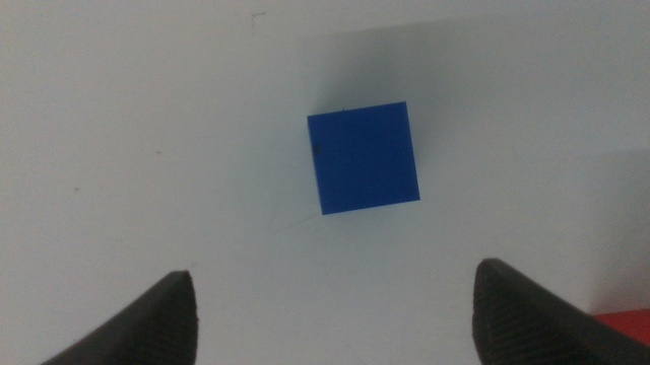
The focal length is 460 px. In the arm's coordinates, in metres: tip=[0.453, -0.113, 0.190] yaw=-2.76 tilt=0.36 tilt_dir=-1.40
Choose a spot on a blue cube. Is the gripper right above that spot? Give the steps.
Blue cube: pixel (362, 146)
Spot straight below the gripper: (313, 232)
Offset right in the picture ≈ 0.023 m
Offset up in the picture ≈ 0.048 m
Picture right, in the arm's axes = (cos(yaw), sin(yaw)) = (cos(-2.76), sin(-2.76)) = (-0.928, -0.372)
Picture up, in the arm's axes = (-sin(yaw), cos(yaw)) = (0.372, -0.928)
Move = offset right * picture right + offset up * picture up = 0.023 * (-0.928, -0.372) + 0.048 * (0.372, -0.928) = (-0.003, -0.053) m
Goal = tip + move = (0.453, -0.113) + (-0.003, -0.053) = (0.450, -0.166) m
Length of the move = sqrt((-0.003)^2 + (-0.053)^2) = 0.053 m
Lined up (within 0.02 m)? 0.053 >= 0.02, so no
